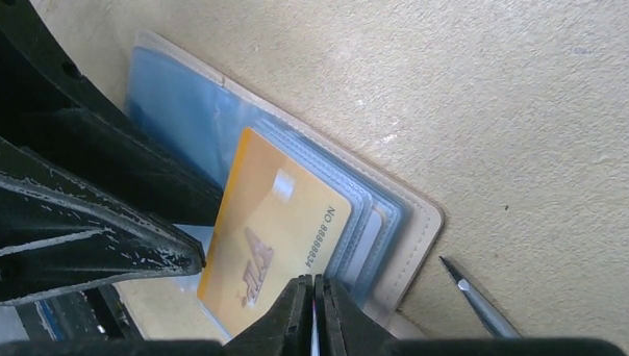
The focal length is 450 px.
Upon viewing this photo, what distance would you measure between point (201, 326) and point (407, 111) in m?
0.15

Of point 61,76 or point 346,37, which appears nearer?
point 346,37

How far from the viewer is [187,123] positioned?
19.1 cm

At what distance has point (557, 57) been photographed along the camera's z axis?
4.41 inches

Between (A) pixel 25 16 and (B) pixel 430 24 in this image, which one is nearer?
(B) pixel 430 24

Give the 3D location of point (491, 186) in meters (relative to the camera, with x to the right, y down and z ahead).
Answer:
(0.050, 0.003, 0.127)

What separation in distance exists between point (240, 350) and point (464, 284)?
76 mm

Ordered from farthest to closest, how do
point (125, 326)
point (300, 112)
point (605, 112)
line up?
point (125, 326) → point (300, 112) → point (605, 112)

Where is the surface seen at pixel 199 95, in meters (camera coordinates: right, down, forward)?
(-0.047, -0.033, 0.185)

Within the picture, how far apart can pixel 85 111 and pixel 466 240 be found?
0.470 ft

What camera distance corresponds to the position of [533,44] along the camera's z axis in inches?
4.52

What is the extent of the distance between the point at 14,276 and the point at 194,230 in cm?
6.9

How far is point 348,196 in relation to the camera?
14.1cm

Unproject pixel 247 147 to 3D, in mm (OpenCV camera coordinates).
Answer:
(-24, -11, 166)

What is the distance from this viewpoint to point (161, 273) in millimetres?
167

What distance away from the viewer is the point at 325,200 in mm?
145

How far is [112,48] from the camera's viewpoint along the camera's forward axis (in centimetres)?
23.3

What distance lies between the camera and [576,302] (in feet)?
0.39

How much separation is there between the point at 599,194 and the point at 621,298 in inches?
1.06

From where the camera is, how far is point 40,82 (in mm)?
165

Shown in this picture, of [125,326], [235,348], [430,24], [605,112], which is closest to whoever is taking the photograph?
[235,348]

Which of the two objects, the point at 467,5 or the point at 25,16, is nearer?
the point at 467,5

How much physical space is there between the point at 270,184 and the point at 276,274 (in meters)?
0.03
